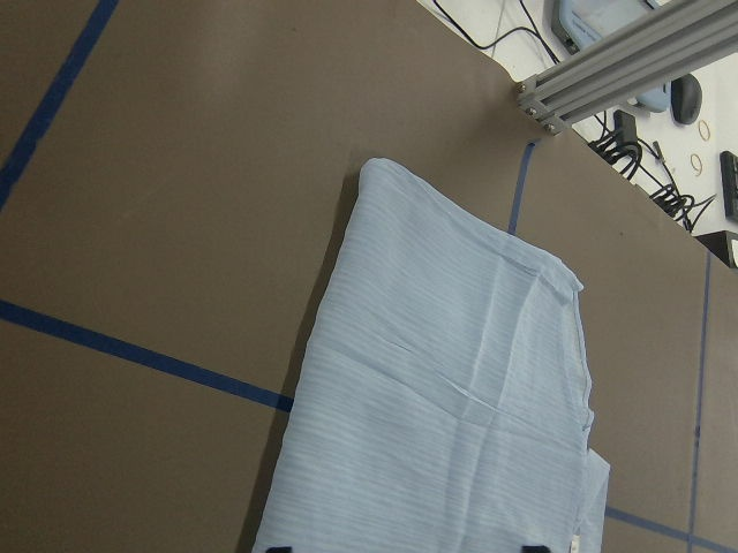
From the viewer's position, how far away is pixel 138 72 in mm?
313

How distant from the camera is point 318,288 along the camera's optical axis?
0.35 meters

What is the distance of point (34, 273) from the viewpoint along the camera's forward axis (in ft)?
0.89

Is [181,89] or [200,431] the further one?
[181,89]

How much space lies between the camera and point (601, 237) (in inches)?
22.51

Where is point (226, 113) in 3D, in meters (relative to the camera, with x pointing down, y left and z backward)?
(-0.106, 0.091, -0.341)

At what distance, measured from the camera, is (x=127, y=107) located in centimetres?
30.7

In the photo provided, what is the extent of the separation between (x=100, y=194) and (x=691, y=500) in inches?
26.37

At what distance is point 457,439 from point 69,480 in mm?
243

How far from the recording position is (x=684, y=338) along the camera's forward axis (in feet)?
2.10

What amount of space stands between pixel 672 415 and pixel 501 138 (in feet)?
1.22

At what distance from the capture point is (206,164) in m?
0.33

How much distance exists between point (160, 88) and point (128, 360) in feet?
0.53

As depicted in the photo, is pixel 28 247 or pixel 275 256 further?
pixel 275 256

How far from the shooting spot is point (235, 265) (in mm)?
329

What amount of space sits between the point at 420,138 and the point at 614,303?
28.9 cm

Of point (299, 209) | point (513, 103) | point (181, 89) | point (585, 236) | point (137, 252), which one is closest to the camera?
point (137, 252)

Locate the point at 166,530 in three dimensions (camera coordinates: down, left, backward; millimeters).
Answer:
(132, 106, -280)

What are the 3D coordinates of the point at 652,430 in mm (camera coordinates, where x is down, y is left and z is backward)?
(162, -304, -576)

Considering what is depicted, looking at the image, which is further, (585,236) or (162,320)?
(585,236)

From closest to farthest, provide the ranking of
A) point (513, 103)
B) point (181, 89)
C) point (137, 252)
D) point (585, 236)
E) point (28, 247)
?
point (28, 247), point (137, 252), point (181, 89), point (513, 103), point (585, 236)

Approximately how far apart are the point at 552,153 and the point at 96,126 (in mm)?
423

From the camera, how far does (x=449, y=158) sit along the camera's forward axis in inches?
18.05
